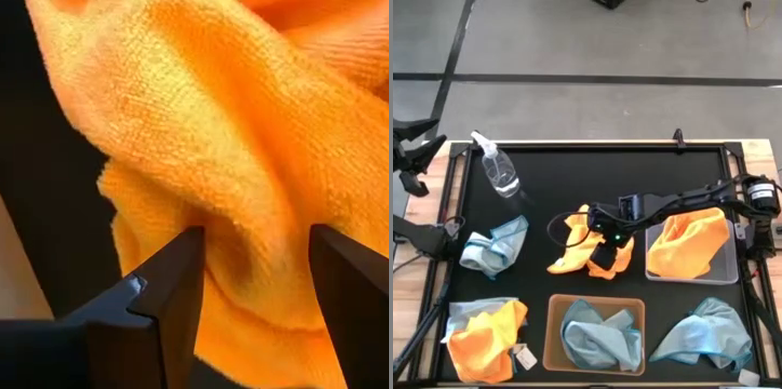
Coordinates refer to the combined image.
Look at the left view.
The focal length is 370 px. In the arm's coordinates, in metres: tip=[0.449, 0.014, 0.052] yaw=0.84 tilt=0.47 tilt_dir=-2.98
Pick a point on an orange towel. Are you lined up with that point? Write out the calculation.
Orange towel: at (302, 128)
Spot straight below the gripper: (267, 246)
Gap right in the picture ≈ 0.010 m
Gap up in the picture ≈ 0.035 m
Picture right, in the arm's axes = (cos(yaw), sin(yaw)) = (cos(0.84), sin(0.84)) = (0.667, 0.745)
Picture up, in the arm's axes = (-sin(yaw), cos(yaw)) = (-0.745, 0.667)
Move = gap right × picture right + gap up × picture up = 0.010 × (0.667, 0.745) + 0.035 × (-0.745, 0.667) = (-0.019, 0.031) m
New position = tip + move = (0.449, 0.014) + (-0.019, 0.031) = (0.430, 0.045) m
Length of the move = √((-0.019)² + 0.031²) = 0.036 m
Lined up (within 0.02 m)? 0.036 ≥ 0.02, so no
